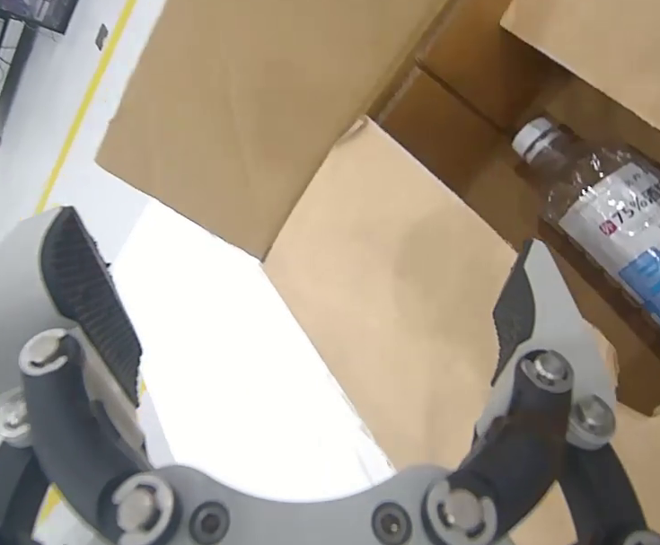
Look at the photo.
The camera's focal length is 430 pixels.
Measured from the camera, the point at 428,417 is 21 centimetres away.
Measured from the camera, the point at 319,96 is 21 centimetres away.
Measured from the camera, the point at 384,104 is 22 centimetres away.
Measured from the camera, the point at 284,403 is 48 centimetres away.
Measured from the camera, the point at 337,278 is 24 centimetres away.
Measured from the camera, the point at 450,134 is 28 centimetres away.
